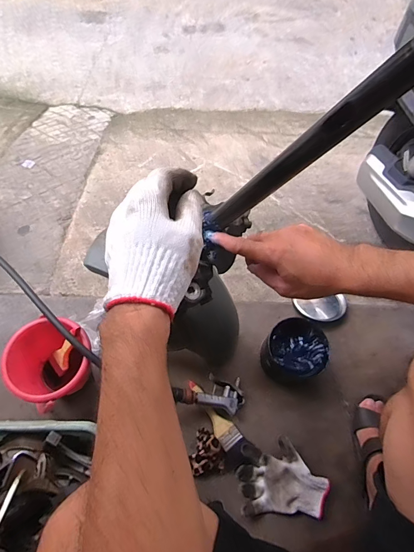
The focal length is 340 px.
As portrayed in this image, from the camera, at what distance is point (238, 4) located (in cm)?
196.6

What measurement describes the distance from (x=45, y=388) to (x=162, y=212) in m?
0.572

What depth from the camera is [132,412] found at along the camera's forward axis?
22.3 centimetres

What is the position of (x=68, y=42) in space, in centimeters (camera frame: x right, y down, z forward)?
(-66.9, -112.7, 164.8)

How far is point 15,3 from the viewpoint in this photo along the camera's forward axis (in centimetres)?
179.6

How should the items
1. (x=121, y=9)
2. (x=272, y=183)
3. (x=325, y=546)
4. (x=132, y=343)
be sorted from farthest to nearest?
(x=121, y=9) > (x=325, y=546) > (x=272, y=183) > (x=132, y=343)

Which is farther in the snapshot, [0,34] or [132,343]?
[0,34]

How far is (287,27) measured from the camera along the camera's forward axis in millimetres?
1893

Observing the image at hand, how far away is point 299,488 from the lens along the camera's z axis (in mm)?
648

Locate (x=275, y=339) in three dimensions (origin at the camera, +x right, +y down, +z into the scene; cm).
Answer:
(14.2, 13.1, 70.8)

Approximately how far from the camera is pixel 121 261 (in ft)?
0.878

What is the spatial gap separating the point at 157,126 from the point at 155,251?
1218 mm

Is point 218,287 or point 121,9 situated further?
point 121,9

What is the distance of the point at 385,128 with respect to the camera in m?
0.890

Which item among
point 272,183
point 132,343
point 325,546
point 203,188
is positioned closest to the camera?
point 132,343

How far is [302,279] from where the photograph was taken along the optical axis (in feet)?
1.222

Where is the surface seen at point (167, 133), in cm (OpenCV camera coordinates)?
(-14.8, -53.9, 129.2)

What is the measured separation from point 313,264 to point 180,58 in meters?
1.667

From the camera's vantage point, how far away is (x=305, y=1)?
2067mm

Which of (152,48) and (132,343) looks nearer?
(132,343)

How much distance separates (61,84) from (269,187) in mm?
1532

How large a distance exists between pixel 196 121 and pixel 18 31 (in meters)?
1.064

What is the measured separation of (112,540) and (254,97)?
1688 millimetres
